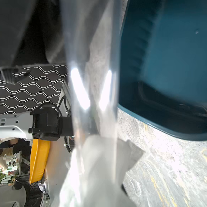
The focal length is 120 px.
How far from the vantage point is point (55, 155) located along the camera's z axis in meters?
0.627

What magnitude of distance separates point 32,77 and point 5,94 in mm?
147

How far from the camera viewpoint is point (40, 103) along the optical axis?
2.154 feet

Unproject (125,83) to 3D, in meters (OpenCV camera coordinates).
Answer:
(0.039, -0.033, 0.214)

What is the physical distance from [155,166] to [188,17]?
0.214 m

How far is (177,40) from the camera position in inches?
7.18

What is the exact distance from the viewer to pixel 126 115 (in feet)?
0.841

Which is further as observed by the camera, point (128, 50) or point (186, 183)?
point (128, 50)

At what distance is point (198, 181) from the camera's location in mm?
151

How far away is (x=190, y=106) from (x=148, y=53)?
0.112 metres

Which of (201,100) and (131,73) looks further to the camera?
(131,73)

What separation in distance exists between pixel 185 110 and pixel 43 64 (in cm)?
17.8

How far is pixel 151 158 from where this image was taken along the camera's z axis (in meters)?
0.202

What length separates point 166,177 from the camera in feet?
0.592

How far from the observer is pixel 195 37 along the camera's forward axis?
16.4cm

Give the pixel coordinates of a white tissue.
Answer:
[100,173]

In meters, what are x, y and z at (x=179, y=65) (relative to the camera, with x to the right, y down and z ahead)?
(0.111, -0.052, 0.177)

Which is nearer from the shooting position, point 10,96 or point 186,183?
point 186,183
